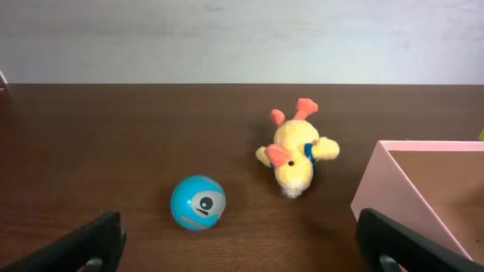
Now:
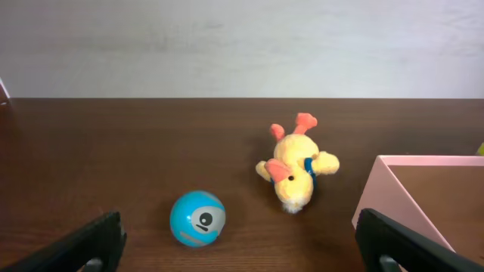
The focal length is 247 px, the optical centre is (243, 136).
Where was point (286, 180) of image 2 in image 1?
[286, 165]
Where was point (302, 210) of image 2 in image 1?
[301, 195]
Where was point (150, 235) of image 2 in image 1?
[152, 219]
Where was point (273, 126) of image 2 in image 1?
[273, 112]
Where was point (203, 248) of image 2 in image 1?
[204, 231]
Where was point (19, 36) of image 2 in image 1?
[13, 20]
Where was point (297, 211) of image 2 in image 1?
[296, 196]
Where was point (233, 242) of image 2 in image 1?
[233, 226]
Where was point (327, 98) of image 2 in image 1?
[328, 84]
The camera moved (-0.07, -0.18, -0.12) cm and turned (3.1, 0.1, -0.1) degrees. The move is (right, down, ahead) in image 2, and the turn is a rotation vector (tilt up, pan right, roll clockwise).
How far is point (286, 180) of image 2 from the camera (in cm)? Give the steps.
In image 1: (286, 165)
Lens distortion: small
With the camera's turn undone = (286, 165) rotated by (-3.1, -0.1, 0.1) degrees = (286, 179)
Parallax in y = 179 - 180 = -1 px, too small to triangulate
Depth by eye: about 30.4 cm
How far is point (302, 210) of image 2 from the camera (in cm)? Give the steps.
In image 1: (301, 195)
Lens distortion: small
With the camera's turn undone = (301, 195) rotated by (-3.1, -0.1, 0.1) degrees = (301, 209)
Parallax in x = 301 - 302 = -1 px, too small to triangulate
Depth by eye: about 31.8 cm
